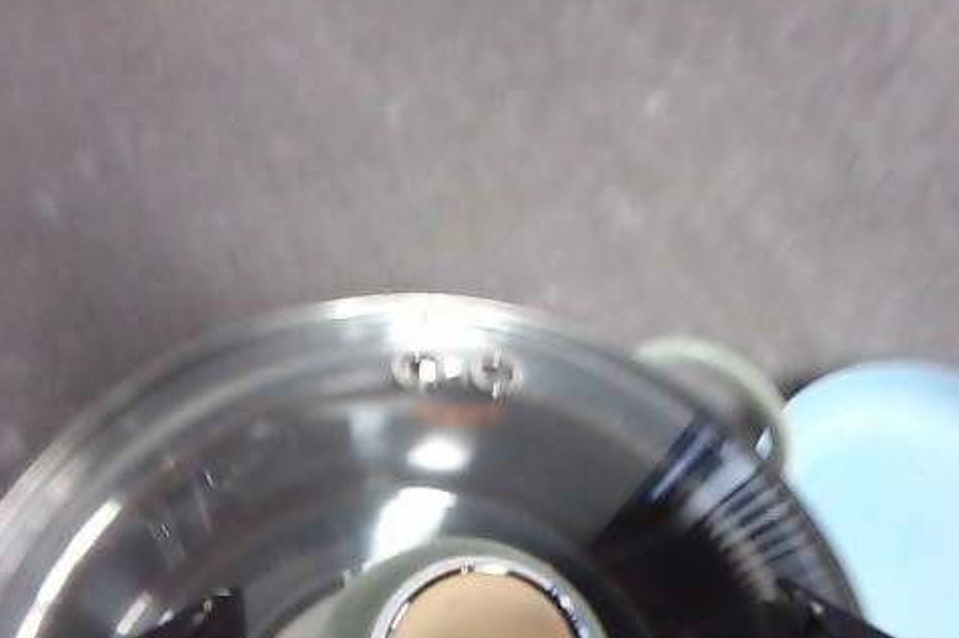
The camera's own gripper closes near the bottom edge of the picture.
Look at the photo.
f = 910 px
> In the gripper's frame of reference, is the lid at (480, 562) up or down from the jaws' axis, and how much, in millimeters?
down 20 mm
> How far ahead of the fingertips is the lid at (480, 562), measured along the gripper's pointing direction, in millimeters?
roughly 52 mm
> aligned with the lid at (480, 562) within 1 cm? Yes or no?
no
